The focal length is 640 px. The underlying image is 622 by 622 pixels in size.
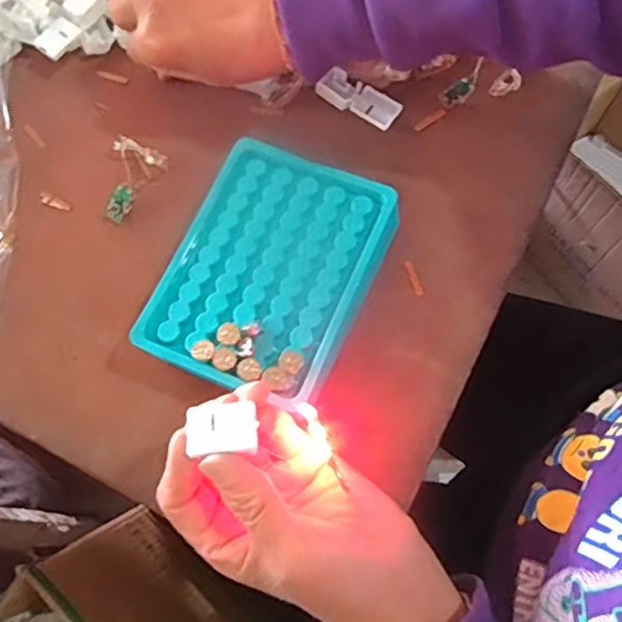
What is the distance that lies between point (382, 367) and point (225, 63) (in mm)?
185

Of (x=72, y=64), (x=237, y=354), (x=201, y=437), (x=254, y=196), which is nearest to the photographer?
(x=201, y=437)

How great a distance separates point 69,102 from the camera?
42.0 centimetres

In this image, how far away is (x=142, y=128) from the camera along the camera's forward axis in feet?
1.34

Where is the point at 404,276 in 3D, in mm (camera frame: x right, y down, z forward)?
(53, -19, 361)

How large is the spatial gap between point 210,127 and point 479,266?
18.8 centimetres

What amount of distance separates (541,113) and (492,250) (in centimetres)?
10.1

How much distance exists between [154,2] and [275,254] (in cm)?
14.4

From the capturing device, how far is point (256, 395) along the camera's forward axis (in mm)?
255

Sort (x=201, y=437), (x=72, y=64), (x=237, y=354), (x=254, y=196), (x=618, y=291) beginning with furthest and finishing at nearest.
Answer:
(x=618, y=291) → (x=72, y=64) → (x=254, y=196) → (x=237, y=354) → (x=201, y=437)

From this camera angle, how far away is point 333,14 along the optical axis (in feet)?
1.03

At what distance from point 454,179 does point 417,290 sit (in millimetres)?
74

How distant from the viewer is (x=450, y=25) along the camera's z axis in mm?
297

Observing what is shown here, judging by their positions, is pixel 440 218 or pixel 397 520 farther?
pixel 440 218

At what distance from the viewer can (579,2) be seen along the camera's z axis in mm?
278

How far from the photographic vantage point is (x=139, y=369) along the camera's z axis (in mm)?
351

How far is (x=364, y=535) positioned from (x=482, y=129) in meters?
0.25

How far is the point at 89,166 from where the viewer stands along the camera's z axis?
1.318ft

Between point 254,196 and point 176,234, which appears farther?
point 176,234

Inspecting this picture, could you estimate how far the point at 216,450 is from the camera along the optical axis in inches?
9.64

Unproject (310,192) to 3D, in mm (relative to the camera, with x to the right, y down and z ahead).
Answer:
(0, -64, 348)

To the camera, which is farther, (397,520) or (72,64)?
(72,64)

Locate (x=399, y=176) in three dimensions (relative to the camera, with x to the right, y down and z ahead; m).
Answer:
(0.053, -0.080, 0.381)
